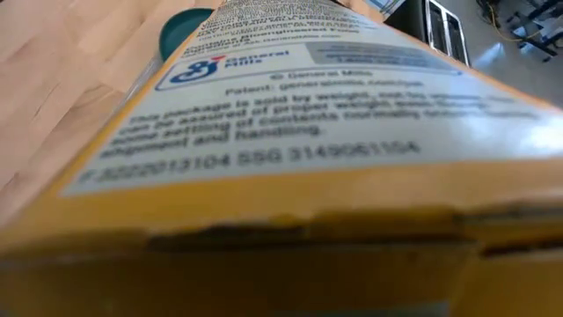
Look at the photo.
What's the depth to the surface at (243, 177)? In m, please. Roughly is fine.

0.05

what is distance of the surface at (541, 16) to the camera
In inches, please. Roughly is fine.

150

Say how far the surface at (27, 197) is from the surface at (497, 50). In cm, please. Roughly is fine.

420

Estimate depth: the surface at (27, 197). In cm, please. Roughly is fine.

31

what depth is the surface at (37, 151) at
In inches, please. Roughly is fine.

13

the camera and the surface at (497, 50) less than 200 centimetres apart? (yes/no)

No

